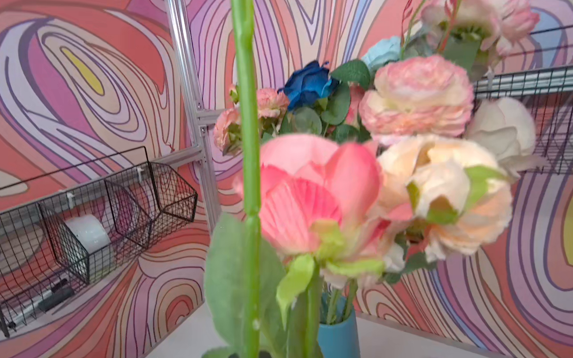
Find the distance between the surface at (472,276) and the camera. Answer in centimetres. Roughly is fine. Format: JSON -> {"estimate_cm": 61}
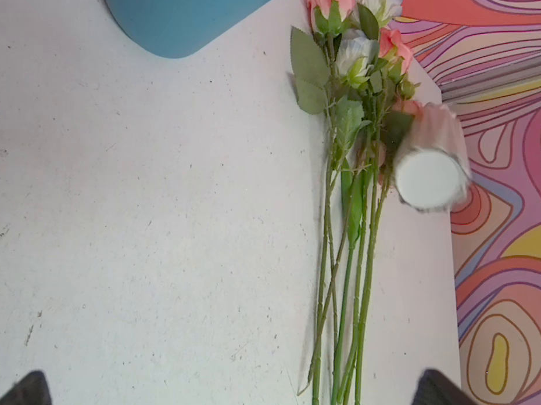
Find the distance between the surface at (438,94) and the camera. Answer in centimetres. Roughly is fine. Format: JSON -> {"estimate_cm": 84}
